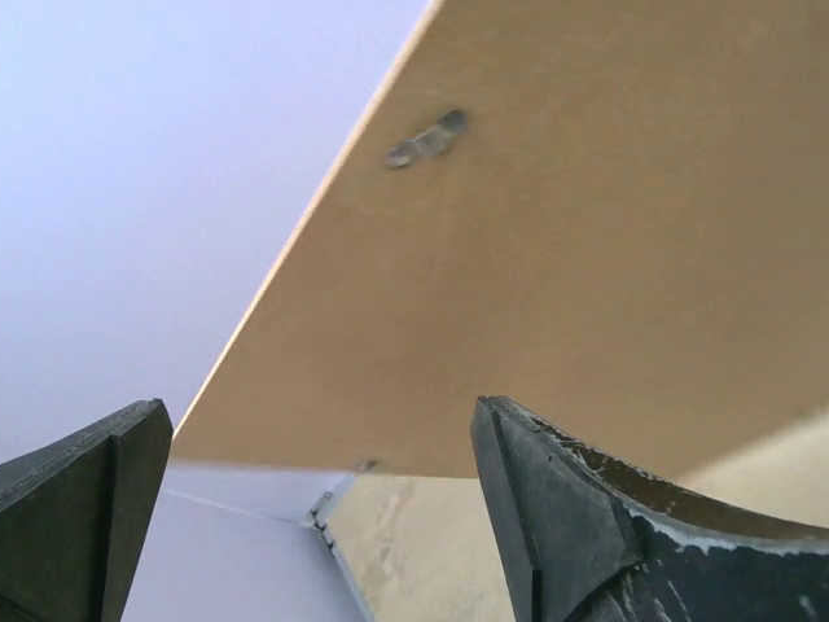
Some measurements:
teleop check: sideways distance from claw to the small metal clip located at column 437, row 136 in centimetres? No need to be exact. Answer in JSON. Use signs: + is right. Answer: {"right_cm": 3}
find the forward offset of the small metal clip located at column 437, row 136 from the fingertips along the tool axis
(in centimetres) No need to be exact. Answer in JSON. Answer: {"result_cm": 5}
